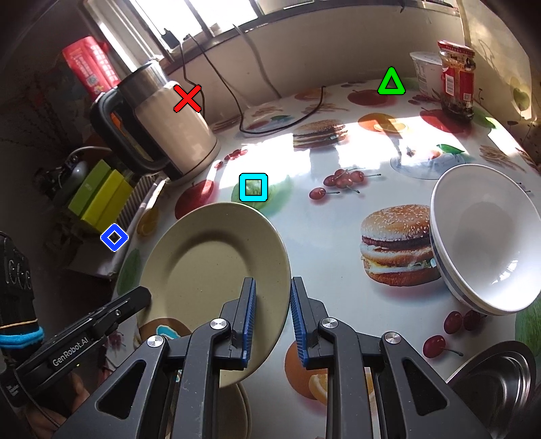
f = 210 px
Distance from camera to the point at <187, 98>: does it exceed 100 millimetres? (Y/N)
Y

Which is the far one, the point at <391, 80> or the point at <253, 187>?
the point at <391, 80>

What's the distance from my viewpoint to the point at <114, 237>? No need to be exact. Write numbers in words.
three hundred fifty-nine millimetres

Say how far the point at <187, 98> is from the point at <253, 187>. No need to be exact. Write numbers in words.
two hundred twenty-nine millimetres

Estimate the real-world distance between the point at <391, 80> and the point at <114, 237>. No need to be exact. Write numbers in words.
seven hundred sixteen millimetres

